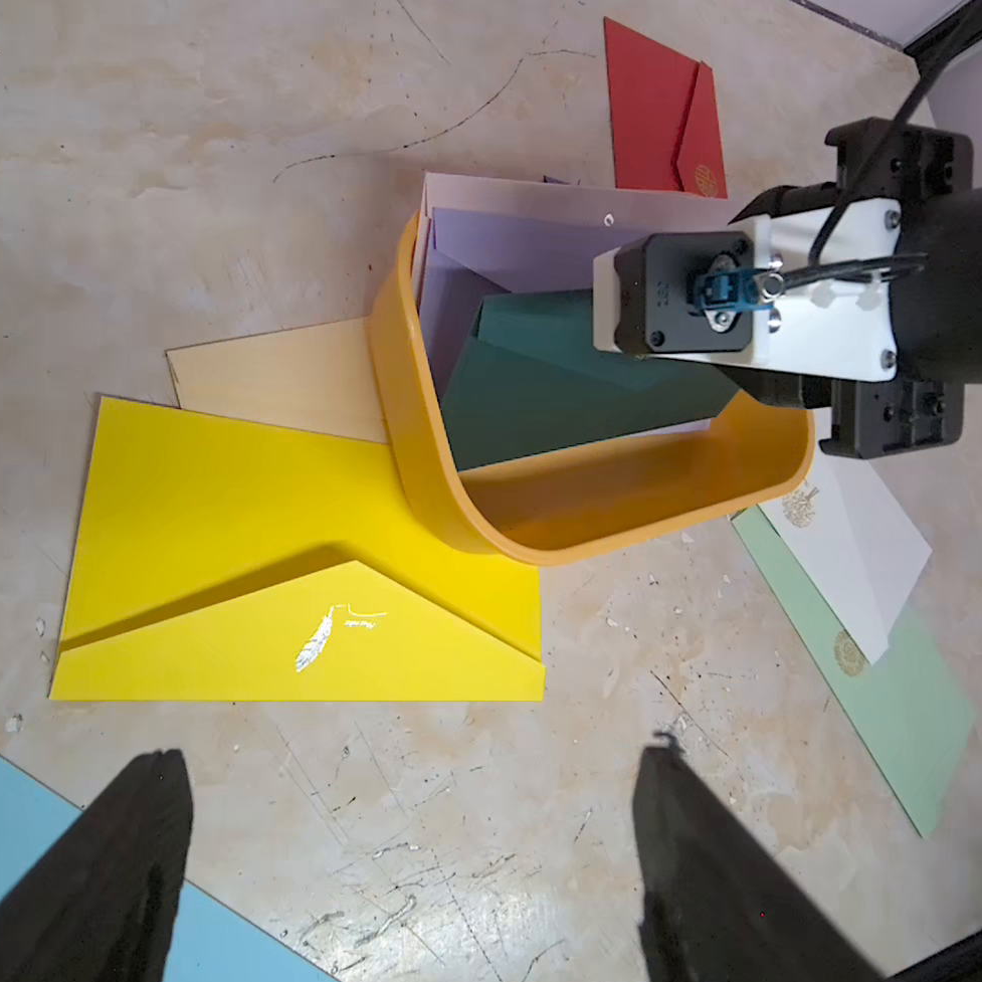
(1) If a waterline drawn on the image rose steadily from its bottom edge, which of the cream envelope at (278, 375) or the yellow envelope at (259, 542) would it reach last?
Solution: The cream envelope
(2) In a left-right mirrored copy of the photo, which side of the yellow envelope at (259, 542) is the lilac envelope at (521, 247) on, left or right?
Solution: Left
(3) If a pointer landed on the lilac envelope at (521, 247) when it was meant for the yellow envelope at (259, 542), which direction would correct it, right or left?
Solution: Left
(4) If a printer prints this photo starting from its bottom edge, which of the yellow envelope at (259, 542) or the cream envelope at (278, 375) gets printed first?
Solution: The yellow envelope
